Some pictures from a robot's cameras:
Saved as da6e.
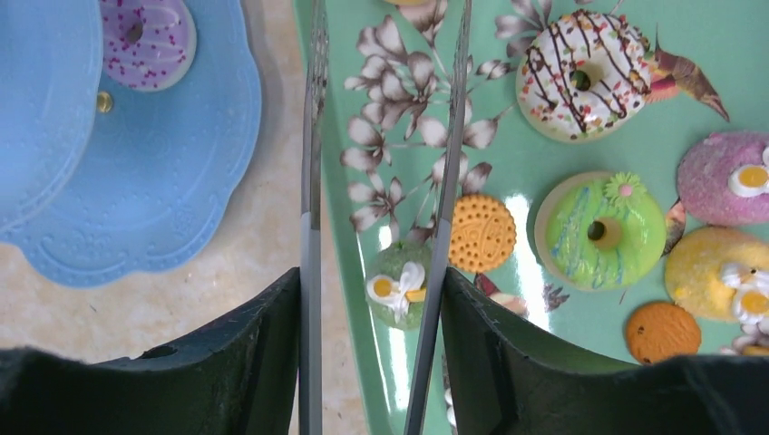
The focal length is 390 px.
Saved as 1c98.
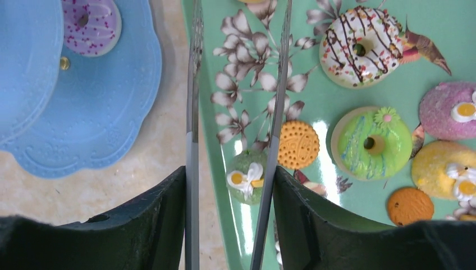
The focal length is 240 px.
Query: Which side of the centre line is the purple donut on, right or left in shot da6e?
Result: left
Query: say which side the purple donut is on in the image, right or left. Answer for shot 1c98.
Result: left
